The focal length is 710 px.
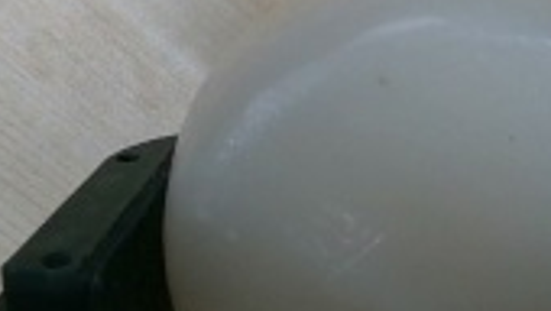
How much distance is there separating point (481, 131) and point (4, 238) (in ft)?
0.36

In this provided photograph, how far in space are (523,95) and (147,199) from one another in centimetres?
4.4

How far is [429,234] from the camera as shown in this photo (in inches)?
2.88

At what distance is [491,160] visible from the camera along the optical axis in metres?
0.07

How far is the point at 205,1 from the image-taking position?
0.425 feet

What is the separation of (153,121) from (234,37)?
23mm

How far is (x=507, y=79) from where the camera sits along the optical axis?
6.9 centimetres

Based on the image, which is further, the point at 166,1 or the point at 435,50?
the point at 166,1

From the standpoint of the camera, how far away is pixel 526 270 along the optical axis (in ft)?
0.24

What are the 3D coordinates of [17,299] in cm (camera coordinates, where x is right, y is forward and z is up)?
(-2.4, 7.1, -1.4)

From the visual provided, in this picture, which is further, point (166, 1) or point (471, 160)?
point (166, 1)

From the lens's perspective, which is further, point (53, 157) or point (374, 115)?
point (53, 157)

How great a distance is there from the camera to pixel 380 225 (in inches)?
2.90

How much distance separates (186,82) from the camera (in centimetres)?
13.5

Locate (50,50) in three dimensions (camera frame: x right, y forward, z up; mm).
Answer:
(-41, 135, 20)

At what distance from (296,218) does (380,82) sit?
0.02 meters

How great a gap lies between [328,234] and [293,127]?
0.040 feet

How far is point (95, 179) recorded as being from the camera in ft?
0.29

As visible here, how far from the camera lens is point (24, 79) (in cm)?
13.8

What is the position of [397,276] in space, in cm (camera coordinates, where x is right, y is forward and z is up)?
(1.3, 7.5, -1.3)
